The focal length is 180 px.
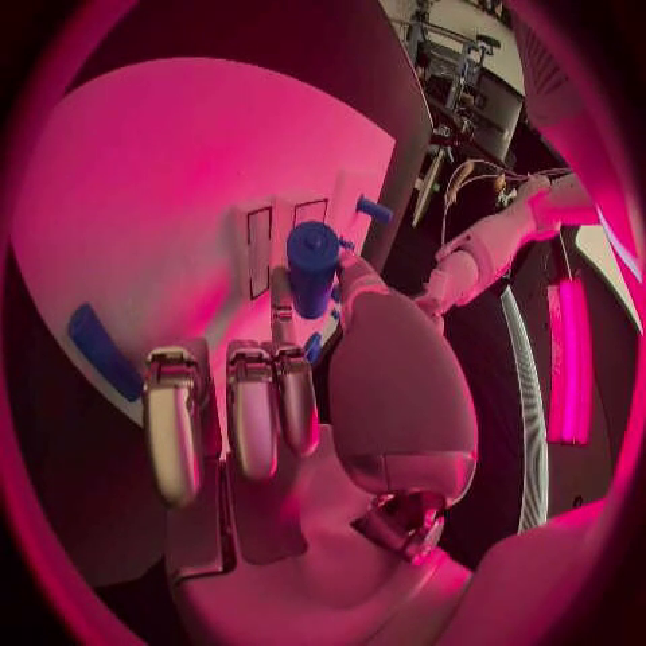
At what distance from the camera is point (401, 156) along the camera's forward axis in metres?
0.29

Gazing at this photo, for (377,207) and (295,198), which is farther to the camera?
(377,207)

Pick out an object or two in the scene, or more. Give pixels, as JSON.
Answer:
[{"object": "flat blue bar", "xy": [101, 350]}]

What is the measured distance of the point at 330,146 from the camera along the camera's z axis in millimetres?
130

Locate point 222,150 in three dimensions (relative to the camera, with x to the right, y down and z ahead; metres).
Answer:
(-0.050, -0.071, 0.070)

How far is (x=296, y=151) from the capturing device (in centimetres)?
10.7

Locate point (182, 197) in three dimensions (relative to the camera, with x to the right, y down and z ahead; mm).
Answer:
(-67, -49, 65)

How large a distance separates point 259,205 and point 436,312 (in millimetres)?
364

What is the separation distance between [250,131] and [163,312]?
0.317 ft

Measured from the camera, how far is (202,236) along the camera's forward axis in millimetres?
85

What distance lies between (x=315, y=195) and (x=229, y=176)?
0.07 metres

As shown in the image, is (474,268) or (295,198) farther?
(474,268)

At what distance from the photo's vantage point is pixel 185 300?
0.305ft

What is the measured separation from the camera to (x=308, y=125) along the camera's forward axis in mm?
102

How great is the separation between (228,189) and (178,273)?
0.155 ft

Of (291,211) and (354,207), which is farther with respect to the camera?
(354,207)

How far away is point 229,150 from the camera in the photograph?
7.2 centimetres

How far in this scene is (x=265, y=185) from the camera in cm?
10.4
